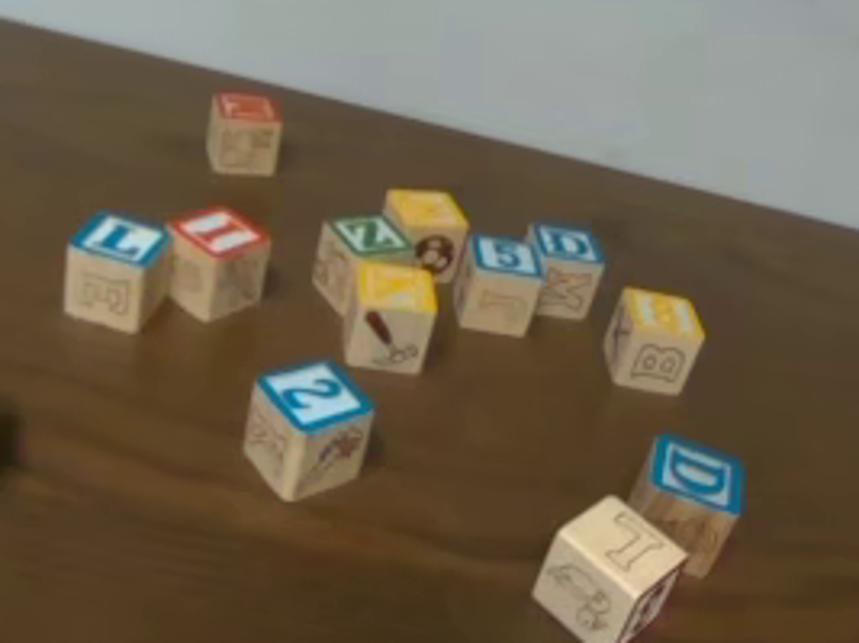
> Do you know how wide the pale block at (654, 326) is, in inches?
1.4 inches.
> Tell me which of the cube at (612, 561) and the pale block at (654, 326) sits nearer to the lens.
The cube.
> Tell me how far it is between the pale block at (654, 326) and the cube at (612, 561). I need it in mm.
136 millimetres.
